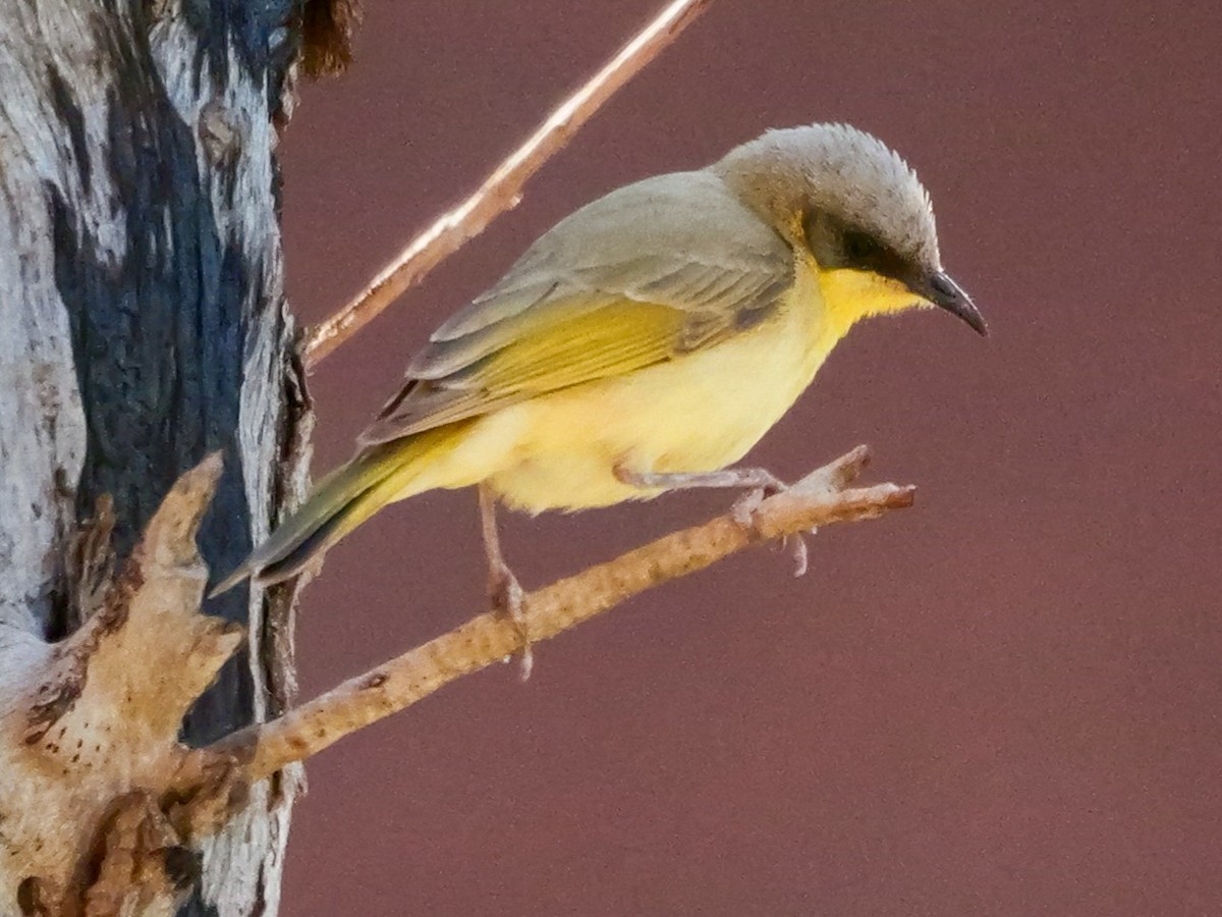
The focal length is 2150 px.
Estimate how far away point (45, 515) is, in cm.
36.6
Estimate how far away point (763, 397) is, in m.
0.43
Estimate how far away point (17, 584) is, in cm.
36.1
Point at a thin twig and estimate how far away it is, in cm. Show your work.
Location: (551, 617)
Edge pixels: (184, 776), (911, 489)
Size in the image = sqrt((911 - 184)^2 + (776 - 489)^2) = 782 px
Actual size ≈ 13.1 cm
Distance from the camera = focal length * actual size / size in the image = 2150 * 13.1 / 782 = 36.0 cm
